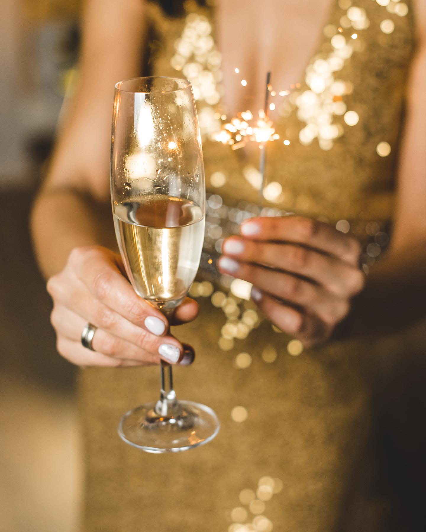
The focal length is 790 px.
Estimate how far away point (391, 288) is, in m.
0.603
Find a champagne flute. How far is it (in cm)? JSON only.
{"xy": [159, 234], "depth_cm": 45.0}
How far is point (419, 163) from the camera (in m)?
0.652
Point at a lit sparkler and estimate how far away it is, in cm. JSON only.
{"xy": [252, 129], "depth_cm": 47.4}
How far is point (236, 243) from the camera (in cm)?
48.3
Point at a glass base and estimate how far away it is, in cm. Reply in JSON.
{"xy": [169, 427], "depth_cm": 50.0}
